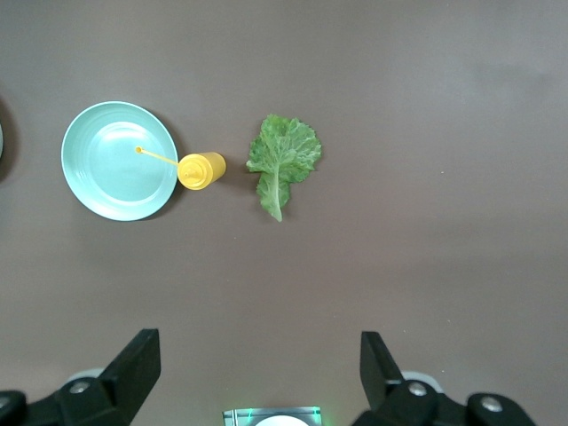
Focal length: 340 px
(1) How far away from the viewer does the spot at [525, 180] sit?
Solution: 59.4cm.
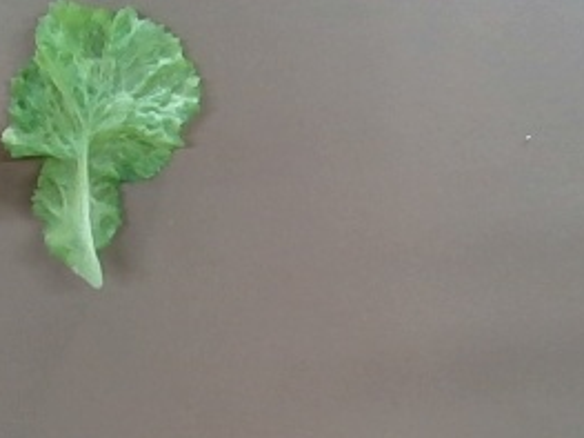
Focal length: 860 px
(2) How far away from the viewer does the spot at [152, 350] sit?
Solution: 58.2cm.
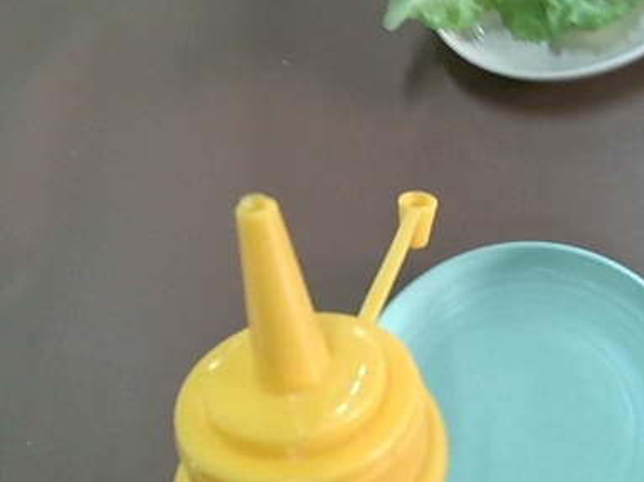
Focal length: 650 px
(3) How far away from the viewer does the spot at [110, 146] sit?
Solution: 59.2cm.
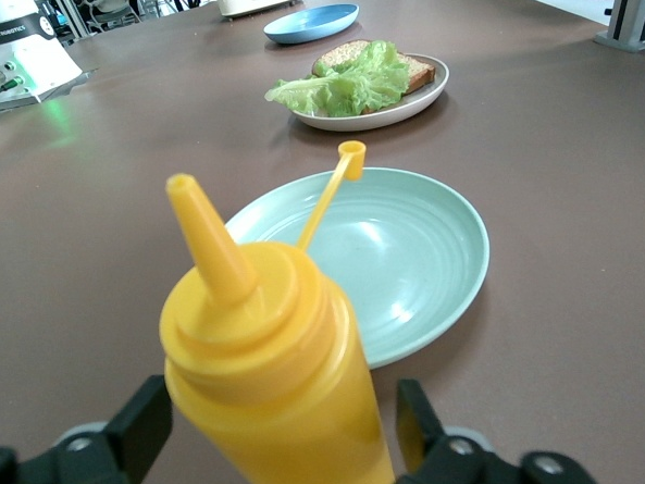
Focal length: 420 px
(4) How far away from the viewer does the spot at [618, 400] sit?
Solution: 20.3cm.
